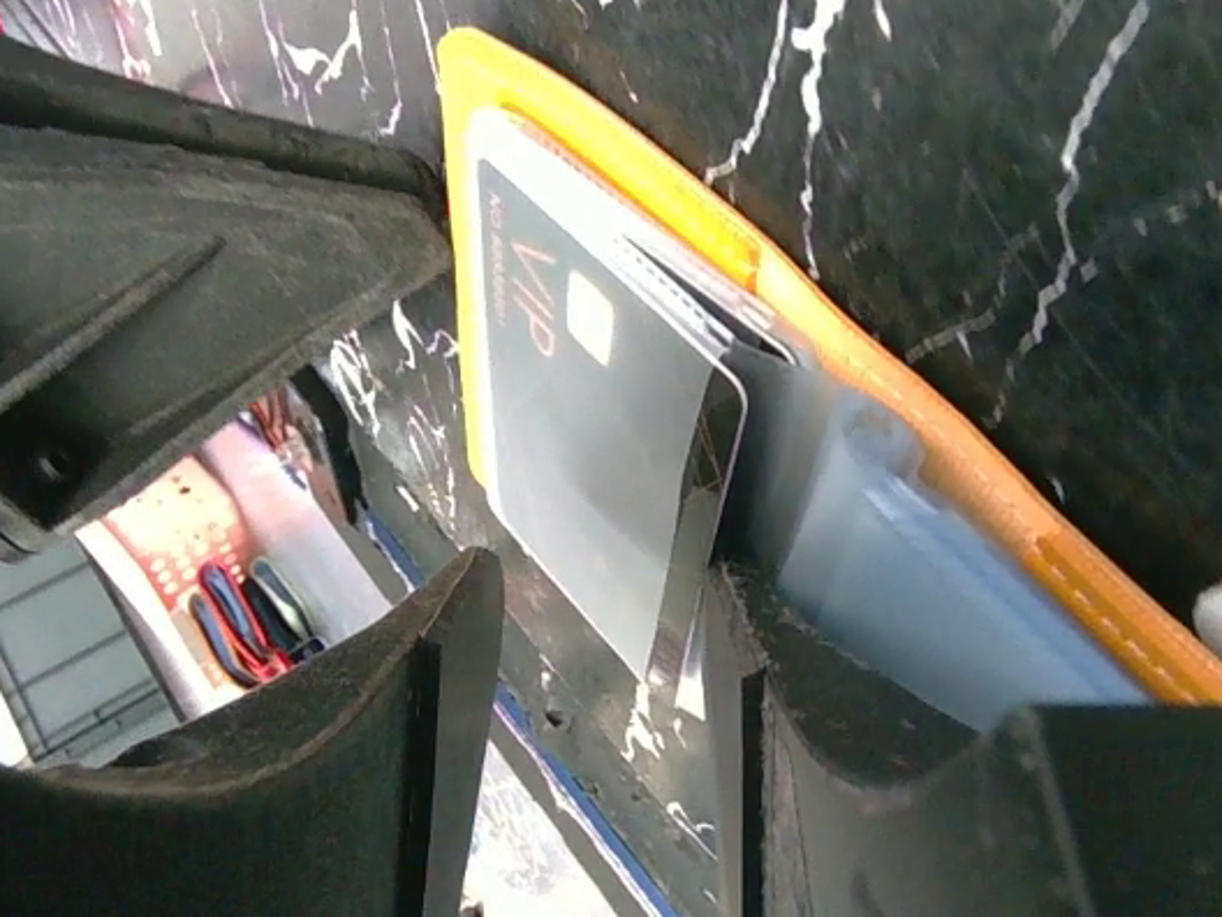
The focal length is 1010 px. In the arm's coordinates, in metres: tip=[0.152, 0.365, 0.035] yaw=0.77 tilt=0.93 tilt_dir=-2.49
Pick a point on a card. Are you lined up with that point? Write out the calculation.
Card: at (591, 441)
Going straight down, the gripper lands at: (637, 544)
Offset right in the image ≈ -0.011 m
Offset up in the image ≈ 0.013 m
Image right, in the arm's axes = (cos(yaw), sin(yaw)) = (cos(0.77), sin(0.77)) = (0.718, 0.696)
Image up, in the arm's axes = (-sin(yaw), cos(yaw)) = (-0.696, 0.718)
Move = offset right × image right + offset up × image up = -0.011 × (0.718, 0.696) + 0.013 × (-0.696, 0.718) = (-0.017, 0.002) m
Target = tip + move = (0.152, 0.365) + (-0.017, 0.002) = (0.135, 0.367) m
Distance to move = √((-0.017)² + 0.002²) = 0.017 m
Lined up (within 0.02 m)? 0.017 < 0.02, so yes
